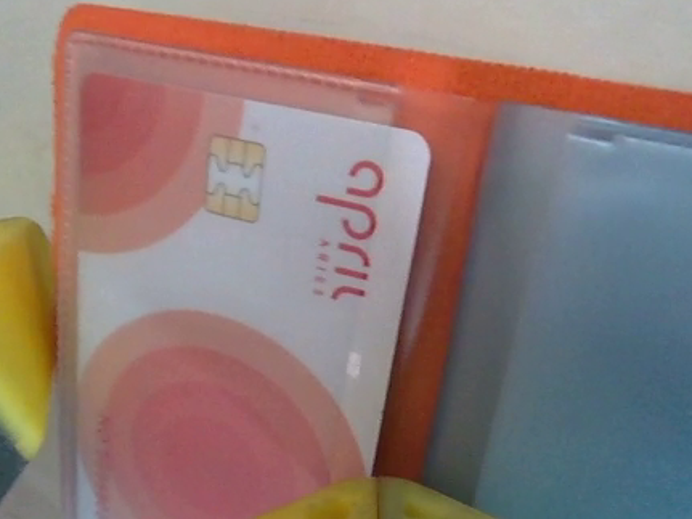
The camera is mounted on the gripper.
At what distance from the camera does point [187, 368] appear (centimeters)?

Approx. 9.9 centimeters.

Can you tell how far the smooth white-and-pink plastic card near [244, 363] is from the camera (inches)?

Approx. 3.7 inches.

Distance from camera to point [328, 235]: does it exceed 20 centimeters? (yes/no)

No.

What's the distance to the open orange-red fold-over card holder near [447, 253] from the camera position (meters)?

Approx. 0.082 meters.

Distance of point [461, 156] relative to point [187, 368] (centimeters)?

Approx. 5.3 centimeters.

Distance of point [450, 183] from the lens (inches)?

Approx. 3.2 inches.

